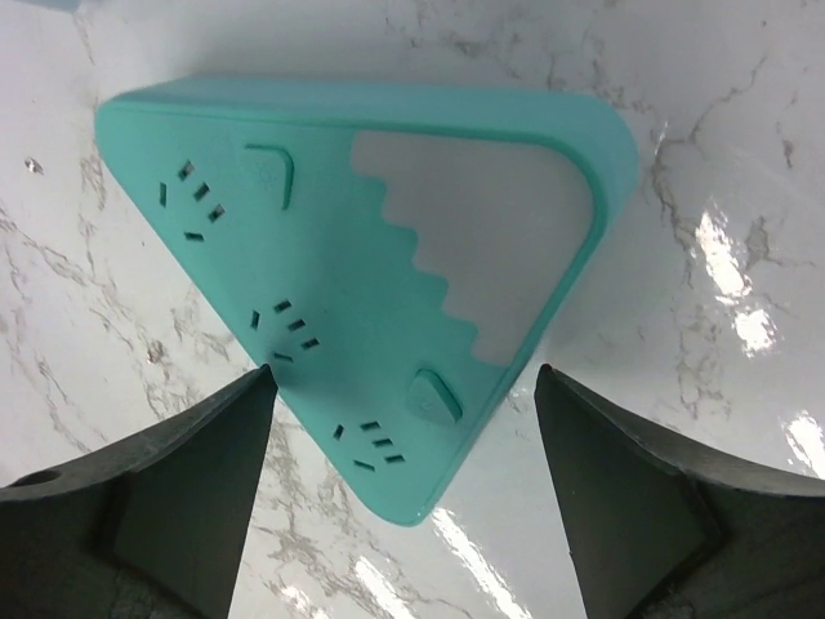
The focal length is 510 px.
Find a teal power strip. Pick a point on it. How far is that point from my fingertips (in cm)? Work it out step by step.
Where the fingertips would meet: pixel (403, 381), depth ≈ 14.9 cm
Teal power strip: pixel (236, 168), depth ≈ 11.7 cm
Forward = object depth - fingertip depth = 11.7 - 14.9 = -3.2 cm
Right of the fingertips ≈ -3.9 cm
Down from the fingertips ≈ -5.4 cm
Straight-line distance = sqrt(forward^2 + right^2 + down^2) = sqrt((-3.2)^2 + (-3.9)^2 + (-5.4)^2) = 7.4 cm
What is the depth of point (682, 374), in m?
0.14
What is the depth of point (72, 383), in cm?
24.2
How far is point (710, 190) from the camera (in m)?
0.12
